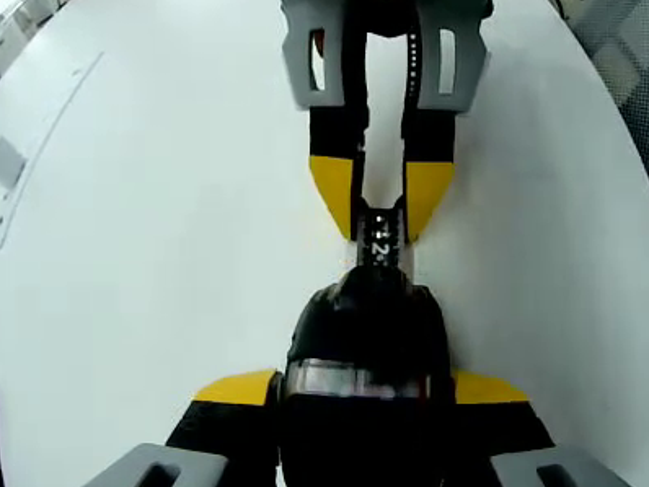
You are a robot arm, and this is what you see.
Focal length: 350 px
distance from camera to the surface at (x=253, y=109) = 9.5 in
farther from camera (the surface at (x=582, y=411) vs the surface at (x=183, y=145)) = The surface at (x=183, y=145)
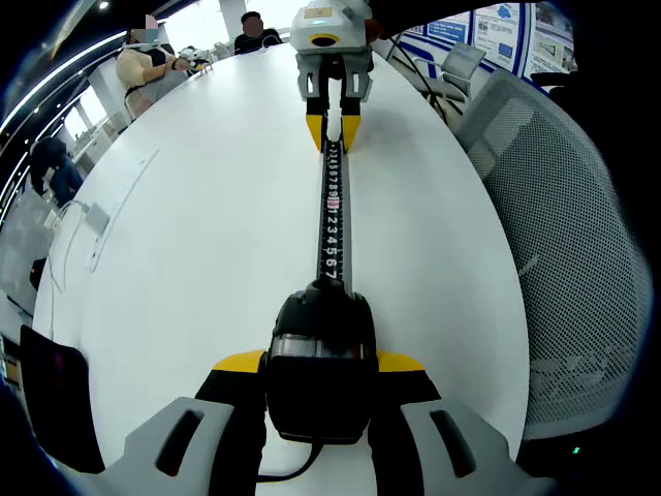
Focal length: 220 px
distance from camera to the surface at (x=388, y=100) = 13.2 in
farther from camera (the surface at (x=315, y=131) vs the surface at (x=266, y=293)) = The surface at (x=315, y=131)
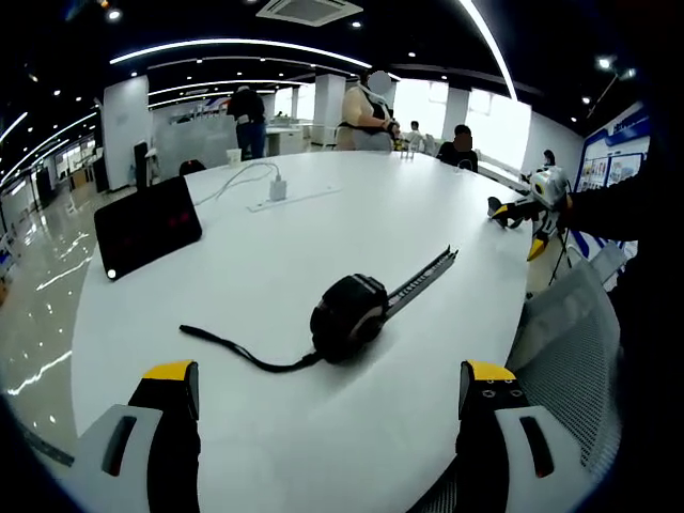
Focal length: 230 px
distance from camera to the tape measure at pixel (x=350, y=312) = 7.8 in
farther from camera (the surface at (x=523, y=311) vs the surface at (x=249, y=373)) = The surface at (x=523, y=311)
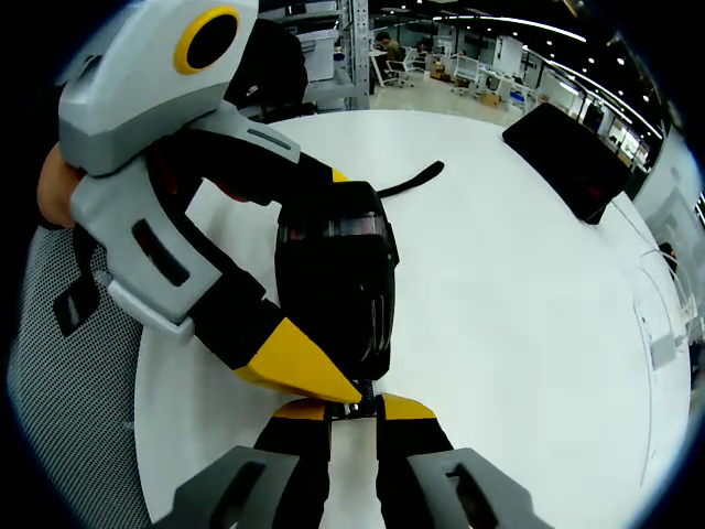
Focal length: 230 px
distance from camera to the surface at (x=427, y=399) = 4.8 in
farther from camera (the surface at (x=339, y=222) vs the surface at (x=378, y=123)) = The surface at (x=378, y=123)
